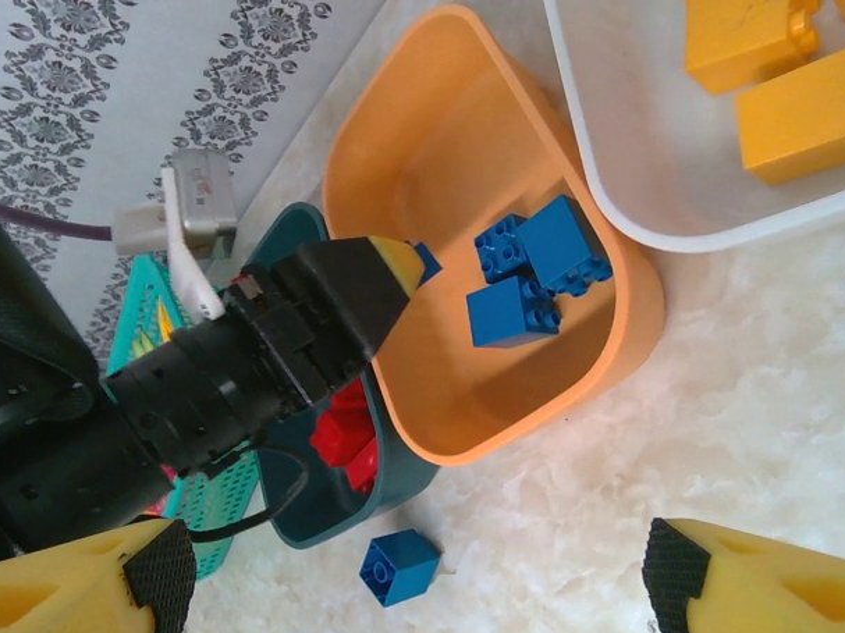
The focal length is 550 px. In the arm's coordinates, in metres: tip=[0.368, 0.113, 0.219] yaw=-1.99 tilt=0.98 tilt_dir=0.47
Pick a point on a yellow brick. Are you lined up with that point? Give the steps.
Yellow brick: at (802, 117)
Where the gripper would land if lowered vertically: (792, 454)
Gap right in the picture ≈ 0.021 m
Gap up in the picture ≈ 0.129 m
Picture right, in the arm's axes = (cos(yaw), sin(yaw)) = (cos(-1.99), sin(-1.99)) = (-0.407, -0.913)
Picture up, in the arm's axes = (-sin(yaw), cos(yaw)) = (0.913, -0.407)
Move = gap right × picture right + gap up × picture up = 0.021 × (-0.407, -0.913) + 0.129 × (0.913, -0.407) = (0.109, -0.072) m
New position = tip + move = (0.368, 0.113) + (0.109, -0.072) = (0.477, 0.041) m
Distance to move = √(0.109² + (-0.072)²) = 0.131 m
Lined up (within 0.02 m)? 0.131 ≥ 0.02, so no
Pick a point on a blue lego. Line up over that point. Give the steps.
Blue lego: at (400, 564)
Where the gripper would land if lowered vertically: (792, 454)
Gap right in the picture ≈ -0.212 m
Gap up in the picture ≈ -0.082 m
Picture right, in the arm's axes = (cos(yaw), sin(yaw)) = (cos(-1.99), sin(-1.99)) = (-0.407, -0.913)
Picture up, in the arm's axes = (-sin(yaw), cos(yaw)) = (0.913, -0.407)
Move = gap right × picture right + gap up × picture up = -0.212 × (-0.407, -0.913) + (-0.082) × (0.913, -0.407) = (0.011, 0.227) m
New position = tip + move = (0.368, 0.113) + (0.011, 0.227) = (0.379, 0.340) m
Distance to move = √(0.011² + 0.227²) = 0.227 m
Lined up already (within 0.02 m)? 0.227 ≥ 0.02, so no
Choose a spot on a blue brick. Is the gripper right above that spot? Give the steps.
Blue brick: at (561, 244)
Where the gripper would land if lowered vertically: (792, 454)
Gap right in the picture ≈ -0.085 m
Gap up in the picture ≈ 0.102 m
Picture right, in the arm's axes = (cos(yaw), sin(yaw)) = (cos(-1.99), sin(-1.99)) = (-0.407, -0.913)
Picture up, in the arm's axes = (-sin(yaw), cos(yaw)) = (0.913, -0.407)
Move = gap right × picture right + gap up × picture up = -0.085 × (-0.407, -0.913) + 0.102 × (0.913, -0.407) = (0.128, 0.036) m
New position = tip + move = (0.368, 0.113) + (0.128, 0.036) = (0.496, 0.149) m
Distance to move = √(0.128² + 0.036²) = 0.133 m
Lined up (within 0.02 m)? 0.133 ≥ 0.02, so no
